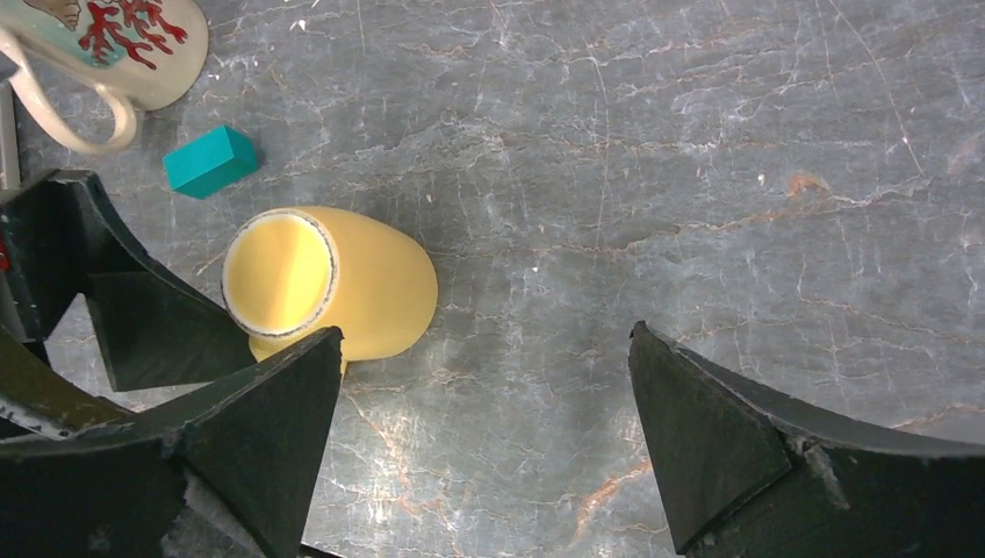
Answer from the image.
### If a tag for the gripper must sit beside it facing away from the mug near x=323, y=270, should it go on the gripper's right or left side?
Right.

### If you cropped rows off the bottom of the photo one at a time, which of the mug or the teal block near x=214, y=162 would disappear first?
The mug.

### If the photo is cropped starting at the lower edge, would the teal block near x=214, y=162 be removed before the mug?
No.

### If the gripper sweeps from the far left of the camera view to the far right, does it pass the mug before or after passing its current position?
Before.

